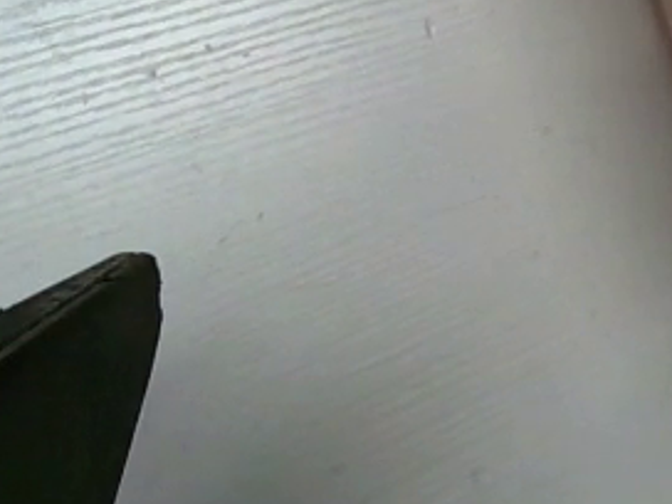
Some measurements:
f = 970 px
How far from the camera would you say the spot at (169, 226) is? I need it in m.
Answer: 0.304
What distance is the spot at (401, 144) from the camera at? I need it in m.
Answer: 0.318
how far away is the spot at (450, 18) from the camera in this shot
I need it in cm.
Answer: 31.9
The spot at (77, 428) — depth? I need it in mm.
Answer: 128
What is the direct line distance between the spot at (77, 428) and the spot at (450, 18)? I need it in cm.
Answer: 22.7
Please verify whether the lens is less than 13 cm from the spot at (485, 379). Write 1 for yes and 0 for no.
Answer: 0
